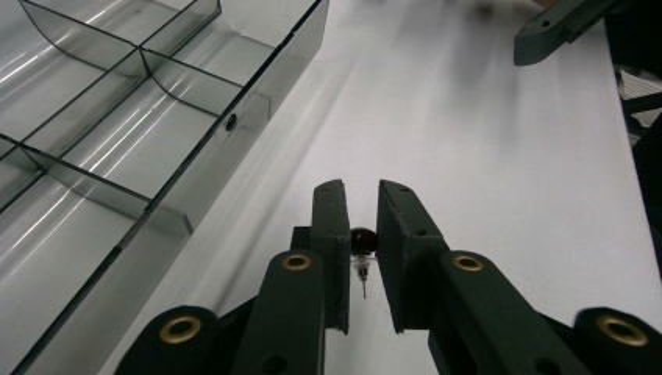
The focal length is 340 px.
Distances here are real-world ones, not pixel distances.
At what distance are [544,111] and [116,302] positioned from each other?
0.751 ft

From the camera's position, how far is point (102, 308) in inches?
3.28

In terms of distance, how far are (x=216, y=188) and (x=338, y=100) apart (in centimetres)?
8.3

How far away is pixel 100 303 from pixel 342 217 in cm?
6.2

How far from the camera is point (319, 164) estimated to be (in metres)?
0.157

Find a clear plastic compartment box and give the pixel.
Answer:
(117, 117)

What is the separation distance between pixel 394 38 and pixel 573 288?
168 millimetres

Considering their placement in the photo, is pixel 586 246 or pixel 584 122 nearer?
pixel 586 246

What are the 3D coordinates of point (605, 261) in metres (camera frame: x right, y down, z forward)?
(0.126, 0.034, 0.154)

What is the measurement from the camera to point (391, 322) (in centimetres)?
12.6

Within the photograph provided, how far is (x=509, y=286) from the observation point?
0.203 ft

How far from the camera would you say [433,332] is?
7.3cm

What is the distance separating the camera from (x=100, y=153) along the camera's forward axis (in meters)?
0.141

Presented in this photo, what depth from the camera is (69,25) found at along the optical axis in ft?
0.519

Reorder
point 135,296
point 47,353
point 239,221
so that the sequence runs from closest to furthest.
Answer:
point 47,353
point 135,296
point 239,221

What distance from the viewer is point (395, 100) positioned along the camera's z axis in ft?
0.611

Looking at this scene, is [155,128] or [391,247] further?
[155,128]

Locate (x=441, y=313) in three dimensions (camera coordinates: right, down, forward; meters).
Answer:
(0.023, 0.026, 0.070)

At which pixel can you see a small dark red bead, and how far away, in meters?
(359, 239), 0.094 meters
